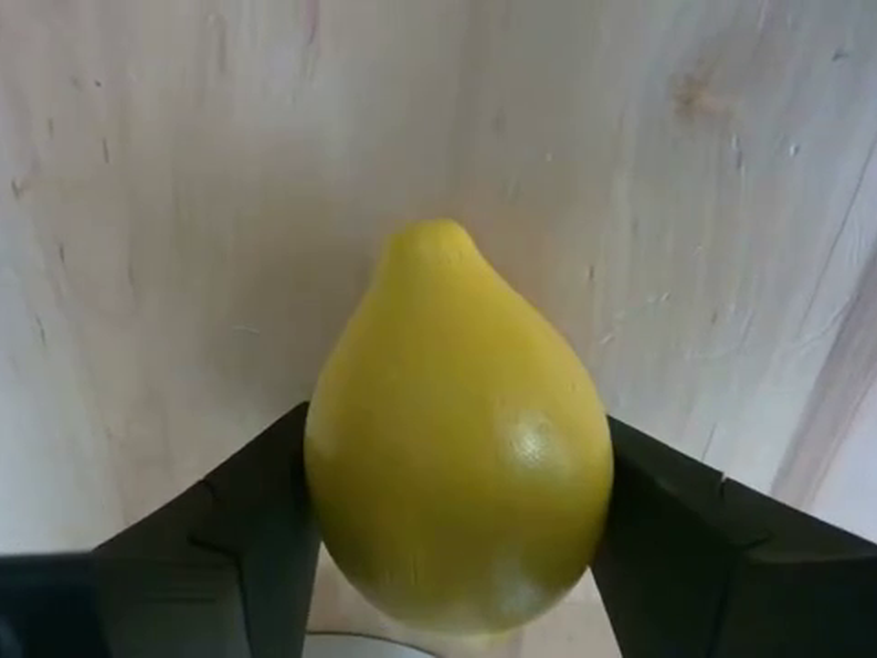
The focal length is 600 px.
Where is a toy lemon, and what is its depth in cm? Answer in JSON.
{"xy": [457, 456], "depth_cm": 7.3}
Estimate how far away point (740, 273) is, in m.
0.096
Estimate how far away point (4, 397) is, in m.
0.111
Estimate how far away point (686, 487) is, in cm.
7.3
